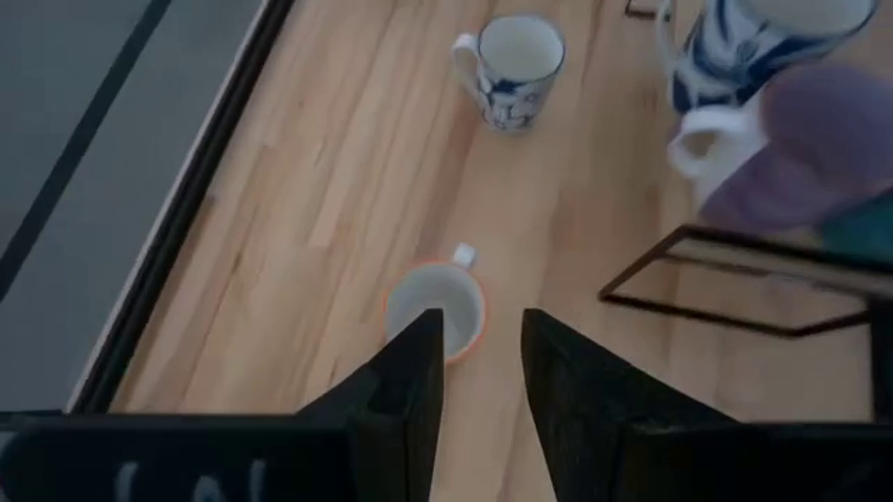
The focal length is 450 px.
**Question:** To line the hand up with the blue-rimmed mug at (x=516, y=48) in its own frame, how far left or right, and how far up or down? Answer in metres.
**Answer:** 0.058 metres right, then 0.099 metres up

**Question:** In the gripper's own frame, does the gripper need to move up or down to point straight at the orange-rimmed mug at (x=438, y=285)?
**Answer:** down

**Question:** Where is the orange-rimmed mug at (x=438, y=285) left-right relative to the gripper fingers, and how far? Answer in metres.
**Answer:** 0.021 metres left

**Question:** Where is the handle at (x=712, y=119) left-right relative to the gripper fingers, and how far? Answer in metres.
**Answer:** 0.148 metres right

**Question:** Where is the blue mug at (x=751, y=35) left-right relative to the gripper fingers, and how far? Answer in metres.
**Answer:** 0.182 metres right

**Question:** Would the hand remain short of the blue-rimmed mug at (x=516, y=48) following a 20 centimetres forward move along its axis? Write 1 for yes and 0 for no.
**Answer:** 1

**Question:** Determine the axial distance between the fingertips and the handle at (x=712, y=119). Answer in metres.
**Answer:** approx. 0.188 metres

